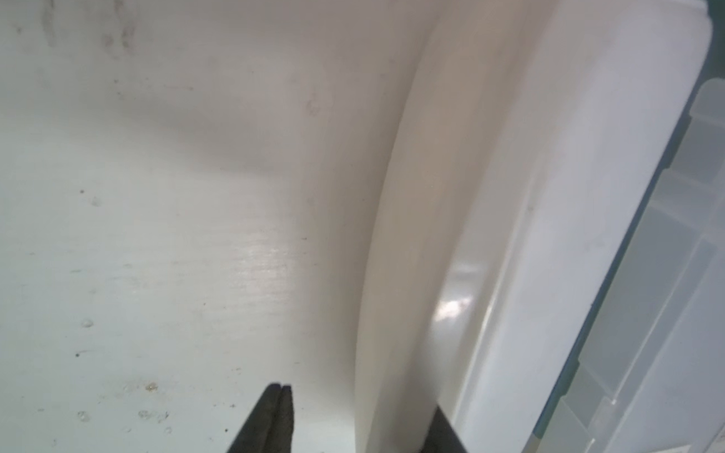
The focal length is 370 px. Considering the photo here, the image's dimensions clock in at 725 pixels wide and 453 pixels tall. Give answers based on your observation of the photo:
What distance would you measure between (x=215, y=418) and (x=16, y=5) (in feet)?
0.515

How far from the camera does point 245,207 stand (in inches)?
4.97

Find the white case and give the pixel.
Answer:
[588,206]

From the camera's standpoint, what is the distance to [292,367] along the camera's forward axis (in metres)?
0.169

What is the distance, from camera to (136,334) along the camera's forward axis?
139 millimetres

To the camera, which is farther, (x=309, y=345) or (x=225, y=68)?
(x=309, y=345)

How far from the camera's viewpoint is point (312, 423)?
191mm

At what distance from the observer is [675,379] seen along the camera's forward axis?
13.7cm

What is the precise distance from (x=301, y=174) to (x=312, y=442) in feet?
0.453

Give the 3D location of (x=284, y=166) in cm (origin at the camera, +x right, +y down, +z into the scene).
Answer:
(-2.6, -1.9, 12.3)

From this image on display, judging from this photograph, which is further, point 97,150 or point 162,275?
point 162,275

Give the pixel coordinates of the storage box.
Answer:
(397, 292)

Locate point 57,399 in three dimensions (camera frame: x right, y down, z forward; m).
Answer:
(-0.116, 0.061, 0.143)

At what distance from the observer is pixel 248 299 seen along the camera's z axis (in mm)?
145

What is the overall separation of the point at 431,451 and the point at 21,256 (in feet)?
0.423

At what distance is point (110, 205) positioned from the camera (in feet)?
0.372

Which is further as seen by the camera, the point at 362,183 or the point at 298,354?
the point at 298,354

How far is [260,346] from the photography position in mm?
158

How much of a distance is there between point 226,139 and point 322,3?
4.8cm
